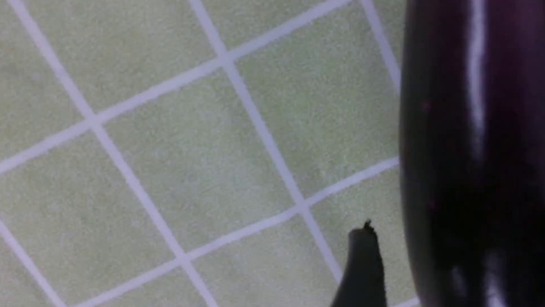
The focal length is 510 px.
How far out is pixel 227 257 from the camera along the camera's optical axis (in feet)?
0.49

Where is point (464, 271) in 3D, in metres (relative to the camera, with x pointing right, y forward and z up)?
(0.040, 0.105, -0.024)

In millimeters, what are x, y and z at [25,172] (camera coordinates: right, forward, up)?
(-65, 138, -5)

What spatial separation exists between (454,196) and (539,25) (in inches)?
1.40

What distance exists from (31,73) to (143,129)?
1.16 inches

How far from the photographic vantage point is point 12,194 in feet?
0.46

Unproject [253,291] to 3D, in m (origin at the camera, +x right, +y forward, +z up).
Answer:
(-0.005, 0.154, -0.041)

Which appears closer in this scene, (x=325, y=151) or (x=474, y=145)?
(x=474, y=145)

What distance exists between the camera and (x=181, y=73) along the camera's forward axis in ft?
0.43

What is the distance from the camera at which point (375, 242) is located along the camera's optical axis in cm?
10.3

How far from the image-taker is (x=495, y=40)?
9.2cm

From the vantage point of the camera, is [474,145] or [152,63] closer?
[474,145]

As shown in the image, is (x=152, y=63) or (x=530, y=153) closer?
(x=530, y=153)

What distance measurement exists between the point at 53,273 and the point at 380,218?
9.4cm

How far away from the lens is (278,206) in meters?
0.14

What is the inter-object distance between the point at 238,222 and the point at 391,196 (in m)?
0.04

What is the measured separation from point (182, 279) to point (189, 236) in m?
0.01

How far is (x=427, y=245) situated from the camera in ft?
0.36

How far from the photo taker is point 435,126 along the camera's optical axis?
101 mm

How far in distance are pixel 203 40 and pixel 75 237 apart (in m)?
0.07

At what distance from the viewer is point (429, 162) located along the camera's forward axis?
0.339ft
